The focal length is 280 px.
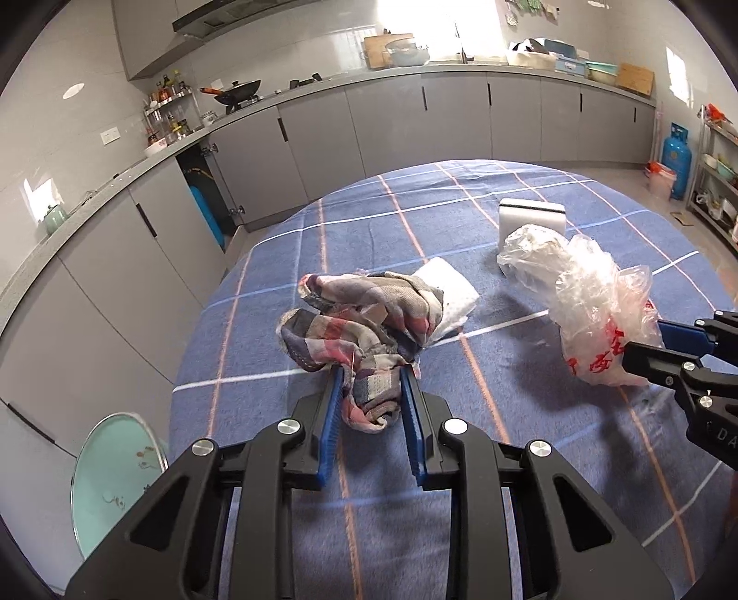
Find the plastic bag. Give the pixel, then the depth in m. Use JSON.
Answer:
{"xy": [595, 304], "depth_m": 0.110}

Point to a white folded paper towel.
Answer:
[449, 289]

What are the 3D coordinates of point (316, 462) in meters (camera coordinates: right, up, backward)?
(-0.014, -0.043, -0.067)

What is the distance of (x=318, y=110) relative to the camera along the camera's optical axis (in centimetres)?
128.5

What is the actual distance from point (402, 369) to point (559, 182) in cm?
37.1

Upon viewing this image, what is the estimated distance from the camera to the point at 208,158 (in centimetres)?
133.7

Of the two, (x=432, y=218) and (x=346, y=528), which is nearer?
(x=346, y=528)

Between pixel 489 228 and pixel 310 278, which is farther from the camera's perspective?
pixel 489 228

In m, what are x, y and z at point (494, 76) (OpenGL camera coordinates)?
(0.754, 1.362, -1.175)

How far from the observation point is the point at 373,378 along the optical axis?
113 millimetres

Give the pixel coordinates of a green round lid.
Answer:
(116, 474)

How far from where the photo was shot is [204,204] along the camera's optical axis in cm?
135.9

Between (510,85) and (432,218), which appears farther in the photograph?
(510,85)

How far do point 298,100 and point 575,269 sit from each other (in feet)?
5.319

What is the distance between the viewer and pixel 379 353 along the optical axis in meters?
0.122

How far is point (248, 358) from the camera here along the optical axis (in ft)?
0.661

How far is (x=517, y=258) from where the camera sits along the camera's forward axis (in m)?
0.158

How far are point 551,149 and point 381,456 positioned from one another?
7.404 ft

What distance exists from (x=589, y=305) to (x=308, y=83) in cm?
188.0

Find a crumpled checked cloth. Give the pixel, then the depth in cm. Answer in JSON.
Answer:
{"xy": [364, 317], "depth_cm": 12.7}

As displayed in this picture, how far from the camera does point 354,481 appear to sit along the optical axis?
0.427ft
